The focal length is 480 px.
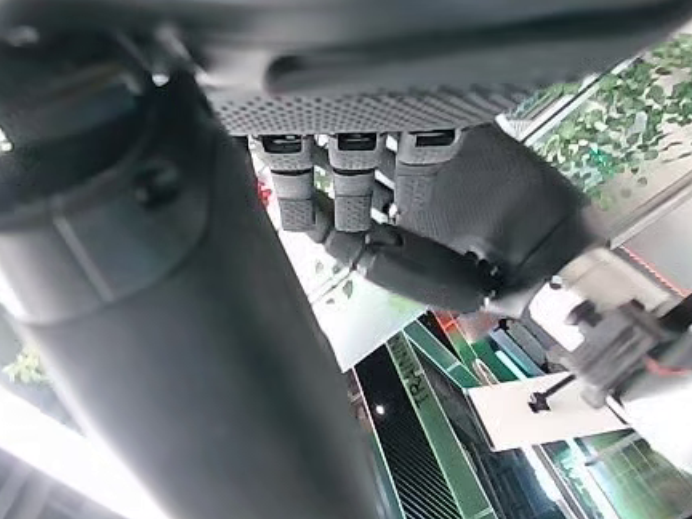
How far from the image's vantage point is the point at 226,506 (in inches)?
2.53

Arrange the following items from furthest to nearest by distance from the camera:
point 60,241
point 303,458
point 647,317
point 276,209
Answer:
point 647,317
point 276,209
point 303,458
point 60,241

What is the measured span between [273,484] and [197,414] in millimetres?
16

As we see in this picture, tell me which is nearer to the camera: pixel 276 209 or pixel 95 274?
pixel 95 274

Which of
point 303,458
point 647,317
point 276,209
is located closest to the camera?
point 303,458

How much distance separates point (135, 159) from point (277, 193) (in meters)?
0.113

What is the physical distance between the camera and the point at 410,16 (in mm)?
50

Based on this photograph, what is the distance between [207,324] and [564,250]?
272 millimetres

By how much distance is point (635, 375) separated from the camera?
26.2cm

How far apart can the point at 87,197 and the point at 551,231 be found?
0.930ft

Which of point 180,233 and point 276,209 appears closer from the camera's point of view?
point 180,233

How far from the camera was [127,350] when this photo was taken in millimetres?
53

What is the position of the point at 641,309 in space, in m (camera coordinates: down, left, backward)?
(0.027, -0.152, -0.268)

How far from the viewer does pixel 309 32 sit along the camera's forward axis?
0.165 feet

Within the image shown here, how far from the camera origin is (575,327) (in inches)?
10.94

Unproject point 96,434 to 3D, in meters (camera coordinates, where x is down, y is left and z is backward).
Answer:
(0.023, 0.033, -0.059)

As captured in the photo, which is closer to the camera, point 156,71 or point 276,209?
point 156,71

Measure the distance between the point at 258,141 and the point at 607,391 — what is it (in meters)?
0.232

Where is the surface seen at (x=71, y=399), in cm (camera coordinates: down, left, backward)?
(1.8, 3.5, -5.6)

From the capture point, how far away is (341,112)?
0.263 feet

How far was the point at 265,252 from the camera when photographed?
0.064 metres

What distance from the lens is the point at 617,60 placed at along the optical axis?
0.061 metres

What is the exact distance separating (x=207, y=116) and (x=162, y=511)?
5.5cm
